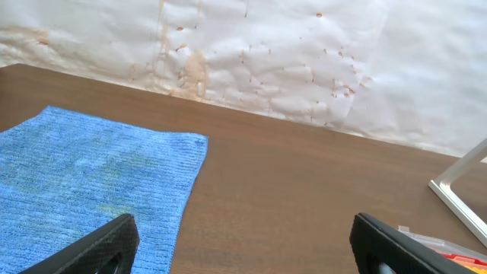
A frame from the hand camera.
fingertip move to the box seen at <440, 245> (metres) = right: 0.27, down: 0.22, forward: 0.19
the blue cloth seen at <84, 189> left-right relation to gripper = left
